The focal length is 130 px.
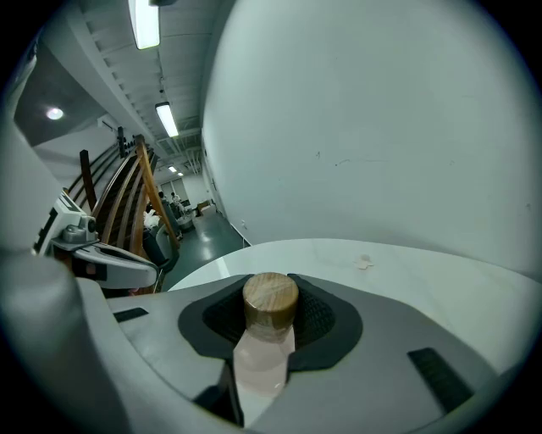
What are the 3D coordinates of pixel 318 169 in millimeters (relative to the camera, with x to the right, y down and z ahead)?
(147, -138, 377)

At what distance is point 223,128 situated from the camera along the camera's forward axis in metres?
1.033

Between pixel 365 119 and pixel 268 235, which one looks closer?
pixel 365 119

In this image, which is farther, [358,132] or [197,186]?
[197,186]

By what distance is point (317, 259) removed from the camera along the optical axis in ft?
0.879

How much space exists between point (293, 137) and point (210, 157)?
2.441 metres

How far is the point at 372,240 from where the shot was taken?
0.961ft

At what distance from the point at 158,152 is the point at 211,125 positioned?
2.604m

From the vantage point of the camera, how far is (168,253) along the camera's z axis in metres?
1.725

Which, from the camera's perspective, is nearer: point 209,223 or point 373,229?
point 373,229

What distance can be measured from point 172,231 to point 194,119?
2.507 meters

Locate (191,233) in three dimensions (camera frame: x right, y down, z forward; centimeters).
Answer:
(-210.2, 51.4, 303.7)

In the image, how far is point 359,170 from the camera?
0.269 metres

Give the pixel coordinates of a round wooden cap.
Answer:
[269, 295]

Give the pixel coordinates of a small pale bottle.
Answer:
[264, 351]

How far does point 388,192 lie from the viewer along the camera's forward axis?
0.741ft

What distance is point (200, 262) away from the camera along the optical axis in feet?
5.944

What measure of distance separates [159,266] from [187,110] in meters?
2.871

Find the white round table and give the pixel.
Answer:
(407, 272)

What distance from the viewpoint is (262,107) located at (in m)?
0.471
